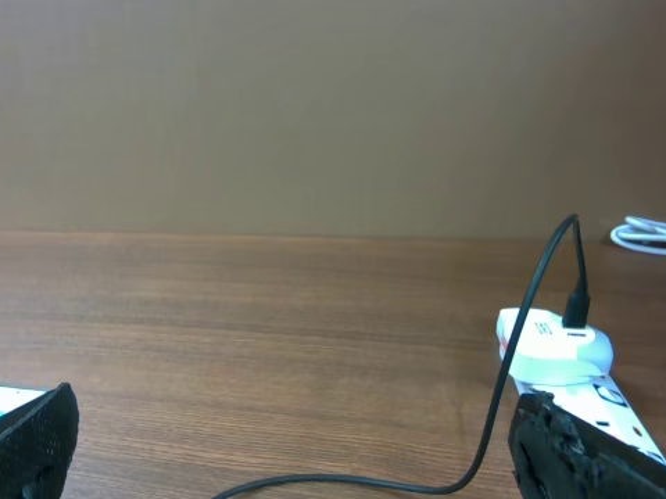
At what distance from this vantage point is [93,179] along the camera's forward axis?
2.090ft

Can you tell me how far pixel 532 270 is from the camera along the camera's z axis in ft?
1.819

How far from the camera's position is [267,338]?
0.430 m

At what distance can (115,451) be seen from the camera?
1.011ft

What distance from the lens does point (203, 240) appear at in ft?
2.096

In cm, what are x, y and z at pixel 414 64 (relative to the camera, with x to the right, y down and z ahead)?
(9.6, -22.3, 54.9)

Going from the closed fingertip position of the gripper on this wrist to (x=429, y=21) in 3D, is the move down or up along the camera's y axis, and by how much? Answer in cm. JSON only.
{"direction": "up", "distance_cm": 29.9}

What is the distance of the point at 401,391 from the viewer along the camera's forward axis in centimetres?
36.8

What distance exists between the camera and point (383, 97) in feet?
1.864

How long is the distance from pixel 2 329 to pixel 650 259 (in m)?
0.749

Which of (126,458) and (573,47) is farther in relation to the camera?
(573,47)

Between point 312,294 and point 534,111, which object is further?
point 534,111

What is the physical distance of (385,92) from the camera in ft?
1.853

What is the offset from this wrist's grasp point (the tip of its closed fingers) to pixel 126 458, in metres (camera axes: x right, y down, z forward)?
(-0.136, 0.112, 0.208)

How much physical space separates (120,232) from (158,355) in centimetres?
34.0

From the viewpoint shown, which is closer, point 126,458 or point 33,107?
point 126,458

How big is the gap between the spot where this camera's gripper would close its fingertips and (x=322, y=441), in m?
0.248

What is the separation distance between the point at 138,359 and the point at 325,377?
173 mm

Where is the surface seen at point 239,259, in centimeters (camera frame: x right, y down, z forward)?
(-12.4, 1.4, 58.3)

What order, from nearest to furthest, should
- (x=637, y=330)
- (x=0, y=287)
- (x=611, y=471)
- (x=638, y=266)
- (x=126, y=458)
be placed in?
(x=611, y=471), (x=126, y=458), (x=637, y=330), (x=0, y=287), (x=638, y=266)

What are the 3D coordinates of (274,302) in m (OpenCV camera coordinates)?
(-0.065, 0.059, 0.490)

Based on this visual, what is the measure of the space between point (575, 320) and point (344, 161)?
35.2cm

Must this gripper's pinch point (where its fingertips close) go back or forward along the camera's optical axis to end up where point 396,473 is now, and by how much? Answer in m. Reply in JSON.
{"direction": "forward", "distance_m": 0.205}

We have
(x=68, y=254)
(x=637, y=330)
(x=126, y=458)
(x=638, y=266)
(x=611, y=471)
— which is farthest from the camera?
(x=68, y=254)

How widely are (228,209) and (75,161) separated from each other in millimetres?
235

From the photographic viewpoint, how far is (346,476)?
29.6 cm

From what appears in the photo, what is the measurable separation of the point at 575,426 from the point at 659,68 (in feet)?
2.018
